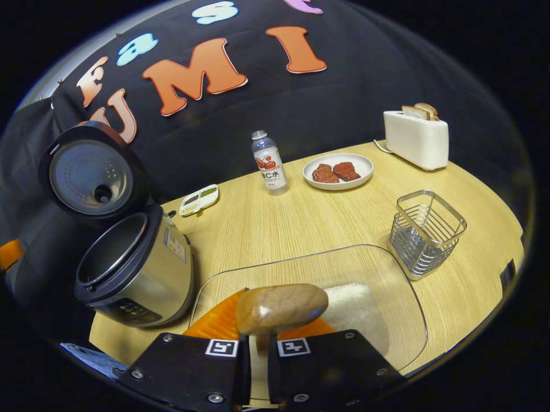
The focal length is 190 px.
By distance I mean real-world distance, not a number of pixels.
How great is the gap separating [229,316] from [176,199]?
0.812 metres

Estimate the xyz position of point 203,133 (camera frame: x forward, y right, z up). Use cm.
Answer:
(63.8, -27.7, 32.9)

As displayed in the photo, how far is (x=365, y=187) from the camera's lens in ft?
1.388

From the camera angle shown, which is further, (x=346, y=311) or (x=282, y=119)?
(x=282, y=119)

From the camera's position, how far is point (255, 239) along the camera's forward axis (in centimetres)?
38.5

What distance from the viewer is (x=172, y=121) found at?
22.67 inches

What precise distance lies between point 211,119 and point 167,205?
478 mm

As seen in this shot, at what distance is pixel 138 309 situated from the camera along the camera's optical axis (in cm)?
16.6

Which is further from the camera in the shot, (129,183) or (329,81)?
(329,81)

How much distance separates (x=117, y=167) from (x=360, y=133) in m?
0.847

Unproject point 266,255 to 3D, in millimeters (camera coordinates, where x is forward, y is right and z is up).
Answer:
(336, -14, -106)

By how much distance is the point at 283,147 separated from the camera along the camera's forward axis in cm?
71.3

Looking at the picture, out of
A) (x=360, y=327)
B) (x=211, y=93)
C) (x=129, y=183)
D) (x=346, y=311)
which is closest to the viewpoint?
(x=360, y=327)

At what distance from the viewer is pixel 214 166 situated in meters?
0.736

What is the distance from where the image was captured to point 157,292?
0.189 m

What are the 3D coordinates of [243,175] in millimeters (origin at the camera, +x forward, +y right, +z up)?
(777, -135, 151)

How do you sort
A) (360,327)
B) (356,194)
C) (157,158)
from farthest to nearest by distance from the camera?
(157,158) > (356,194) > (360,327)

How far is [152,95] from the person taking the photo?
0.477m

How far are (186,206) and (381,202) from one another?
0.619 metres

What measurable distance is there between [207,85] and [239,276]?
0.711m

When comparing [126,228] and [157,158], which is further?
[157,158]

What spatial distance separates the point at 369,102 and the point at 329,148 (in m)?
0.315

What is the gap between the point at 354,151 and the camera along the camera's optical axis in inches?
24.91
